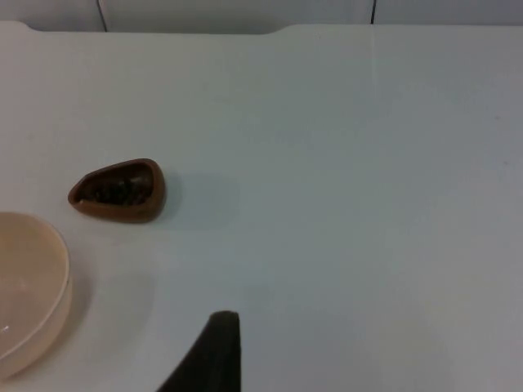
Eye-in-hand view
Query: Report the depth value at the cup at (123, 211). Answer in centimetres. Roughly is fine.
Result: 49
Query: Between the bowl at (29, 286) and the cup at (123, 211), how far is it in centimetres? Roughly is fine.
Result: 11
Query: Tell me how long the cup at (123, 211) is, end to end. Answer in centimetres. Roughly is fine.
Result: 9
